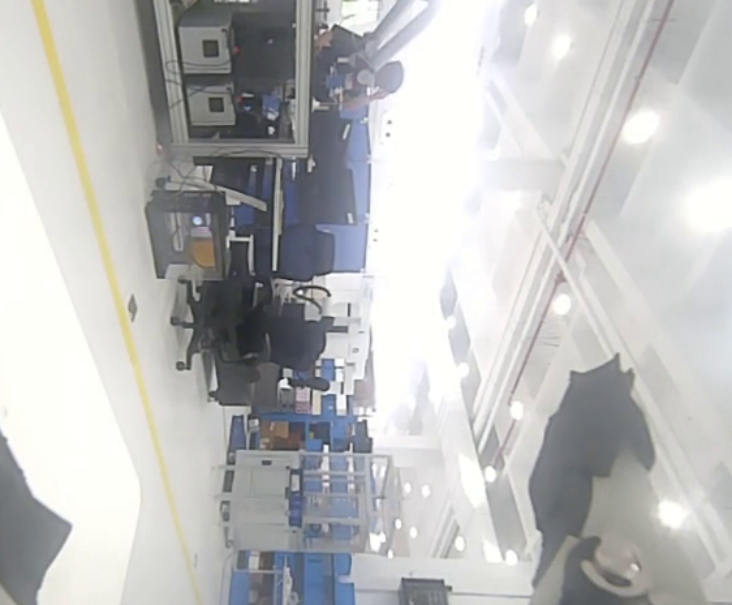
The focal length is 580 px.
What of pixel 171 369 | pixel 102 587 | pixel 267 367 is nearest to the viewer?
pixel 102 587

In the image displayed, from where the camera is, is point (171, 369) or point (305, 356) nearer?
point (171, 369)

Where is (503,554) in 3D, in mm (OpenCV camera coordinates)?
(1488, 2890, 6566)

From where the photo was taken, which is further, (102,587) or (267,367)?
(267,367)

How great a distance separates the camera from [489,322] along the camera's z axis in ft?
22.10

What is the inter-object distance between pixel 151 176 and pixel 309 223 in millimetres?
991

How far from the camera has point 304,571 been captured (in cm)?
652.9

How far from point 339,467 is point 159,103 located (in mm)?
4417

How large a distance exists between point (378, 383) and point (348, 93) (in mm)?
3552

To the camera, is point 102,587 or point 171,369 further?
point 171,369

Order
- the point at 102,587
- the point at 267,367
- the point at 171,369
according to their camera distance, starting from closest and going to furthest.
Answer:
the point at 102,587
the point at 171,369
the point at 267,367

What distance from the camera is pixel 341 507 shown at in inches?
254.18

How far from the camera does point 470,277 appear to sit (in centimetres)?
670.3

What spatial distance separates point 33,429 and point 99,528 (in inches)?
10.01

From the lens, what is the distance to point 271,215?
370.3 centimetres

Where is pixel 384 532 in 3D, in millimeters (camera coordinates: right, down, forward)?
(180, 2844, 6902)

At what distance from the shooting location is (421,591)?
6.55m

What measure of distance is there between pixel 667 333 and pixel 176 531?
381.3cm

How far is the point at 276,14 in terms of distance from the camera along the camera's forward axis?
3508 millimetres

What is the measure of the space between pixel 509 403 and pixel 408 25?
416.4 cm

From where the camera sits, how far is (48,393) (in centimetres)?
56.2

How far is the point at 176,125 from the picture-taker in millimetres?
3432

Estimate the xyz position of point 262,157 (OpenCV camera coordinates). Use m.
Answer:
(-0.667, -0.859, 3.583)
